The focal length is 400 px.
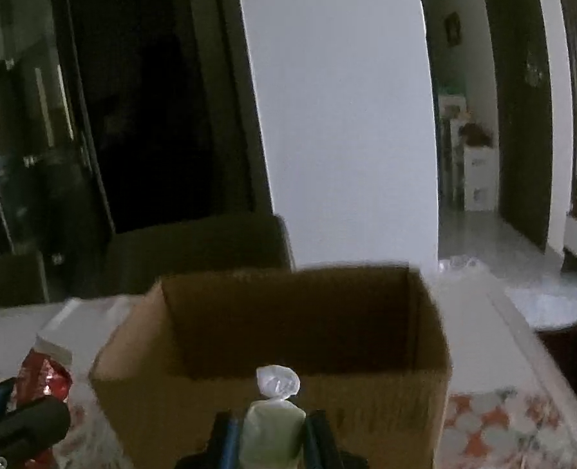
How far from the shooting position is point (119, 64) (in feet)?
4.662

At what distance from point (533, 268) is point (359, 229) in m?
1.539

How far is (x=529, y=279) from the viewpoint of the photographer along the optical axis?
207.3 centimetres

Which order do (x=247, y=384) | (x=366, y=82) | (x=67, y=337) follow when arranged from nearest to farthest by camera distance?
(x=247, y=384) < (x=67, y=337) < (x=366, y=82)

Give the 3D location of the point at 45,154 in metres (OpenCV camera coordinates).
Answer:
(-1.075, -0.414, 1.534)

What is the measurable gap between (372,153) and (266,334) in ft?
3.557

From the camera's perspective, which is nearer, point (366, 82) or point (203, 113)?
point (366, 82)

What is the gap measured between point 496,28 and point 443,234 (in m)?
1.843

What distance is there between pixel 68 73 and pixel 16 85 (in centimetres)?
31.5

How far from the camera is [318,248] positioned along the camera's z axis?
145.3 centimetres

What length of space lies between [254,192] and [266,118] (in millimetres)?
267

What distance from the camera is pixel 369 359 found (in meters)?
0.354

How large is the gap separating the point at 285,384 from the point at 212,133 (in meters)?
1.524

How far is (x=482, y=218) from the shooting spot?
3.151 metres

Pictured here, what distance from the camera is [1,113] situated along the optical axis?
1468 mm

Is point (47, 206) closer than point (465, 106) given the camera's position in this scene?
Yes

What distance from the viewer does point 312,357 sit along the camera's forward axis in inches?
14.16

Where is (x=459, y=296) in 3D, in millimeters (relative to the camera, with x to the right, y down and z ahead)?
(260, 84, 558)

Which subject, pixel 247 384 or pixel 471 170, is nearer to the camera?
pixel 247 384

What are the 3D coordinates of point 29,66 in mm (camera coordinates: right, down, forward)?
(-1114, -823, 1392)

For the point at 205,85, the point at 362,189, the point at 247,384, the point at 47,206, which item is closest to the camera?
the point at 247,384

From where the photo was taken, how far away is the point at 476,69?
126.44 inches

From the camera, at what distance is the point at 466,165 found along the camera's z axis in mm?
3176
